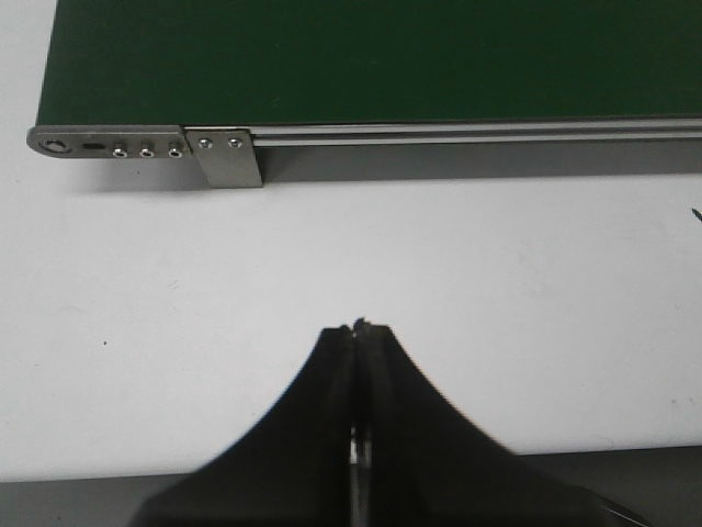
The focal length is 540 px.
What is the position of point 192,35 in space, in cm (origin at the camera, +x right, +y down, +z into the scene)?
(-9.0, -11.4, 30.5)

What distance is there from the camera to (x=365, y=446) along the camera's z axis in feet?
0.344

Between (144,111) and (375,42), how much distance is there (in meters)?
0.133

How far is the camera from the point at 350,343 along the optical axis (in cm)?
11.5

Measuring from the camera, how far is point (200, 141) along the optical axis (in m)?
0.291

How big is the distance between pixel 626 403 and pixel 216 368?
23.7cm

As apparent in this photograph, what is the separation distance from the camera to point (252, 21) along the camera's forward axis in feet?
1.014

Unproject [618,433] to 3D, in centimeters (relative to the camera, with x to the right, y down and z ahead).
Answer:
(15.0, 11.0, 30.7)

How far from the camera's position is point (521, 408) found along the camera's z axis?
1.014 ft

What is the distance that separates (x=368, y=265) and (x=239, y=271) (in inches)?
3.12

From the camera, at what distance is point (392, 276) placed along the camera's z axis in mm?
333

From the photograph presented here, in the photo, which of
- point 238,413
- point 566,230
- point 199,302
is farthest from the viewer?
point 566,230

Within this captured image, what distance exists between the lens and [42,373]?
1.005 feet

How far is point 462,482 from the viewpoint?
62 mm

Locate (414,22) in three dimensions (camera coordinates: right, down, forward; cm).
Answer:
(3.6, -12.5, 31.3)

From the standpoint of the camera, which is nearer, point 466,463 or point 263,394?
point 466,463

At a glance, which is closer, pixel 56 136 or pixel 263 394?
pixel 56 136

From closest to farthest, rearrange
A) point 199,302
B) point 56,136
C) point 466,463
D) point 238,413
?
point 466,463 < point 56,136 < point 238,413 < point 199,302

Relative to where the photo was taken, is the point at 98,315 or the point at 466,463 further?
the point at 98,315

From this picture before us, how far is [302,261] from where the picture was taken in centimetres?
33.4

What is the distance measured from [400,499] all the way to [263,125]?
0.243 meters

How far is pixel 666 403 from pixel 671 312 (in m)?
0.055

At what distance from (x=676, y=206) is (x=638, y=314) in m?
0.081
